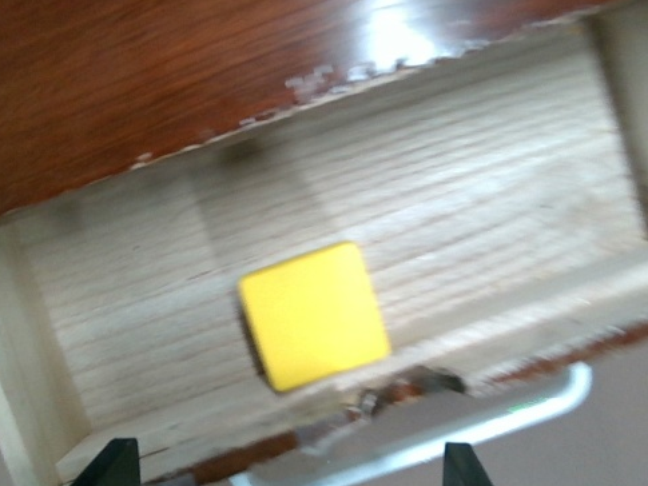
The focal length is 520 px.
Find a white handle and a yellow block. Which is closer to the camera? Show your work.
White handle: pixel (489, 423), depth ≈ 22.7 cm
Yellow block: pixel (310, 305), depth ≈ 20.3 cm
Compare the depths: 20.3 < 22.7
Closer: yellow block
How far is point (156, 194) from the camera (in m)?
0.248
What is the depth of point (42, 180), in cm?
16.3
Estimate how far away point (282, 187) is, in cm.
24.8
